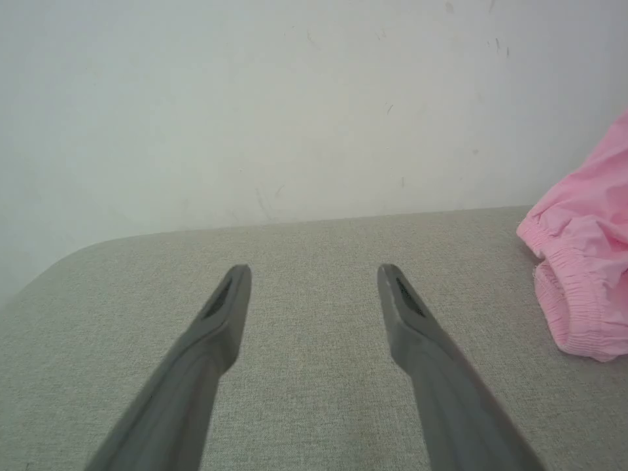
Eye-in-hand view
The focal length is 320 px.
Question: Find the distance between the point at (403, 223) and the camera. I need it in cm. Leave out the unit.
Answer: 41.7

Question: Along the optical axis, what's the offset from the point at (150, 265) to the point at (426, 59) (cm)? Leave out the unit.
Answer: 10.6

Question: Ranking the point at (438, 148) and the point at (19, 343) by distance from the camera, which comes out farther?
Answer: point at (438, 148)

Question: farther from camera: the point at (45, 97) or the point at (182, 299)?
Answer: point at (45, 97)

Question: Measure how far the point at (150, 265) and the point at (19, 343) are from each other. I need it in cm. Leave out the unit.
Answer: 14.0

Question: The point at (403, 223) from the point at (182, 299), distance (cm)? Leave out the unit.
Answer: 27.8

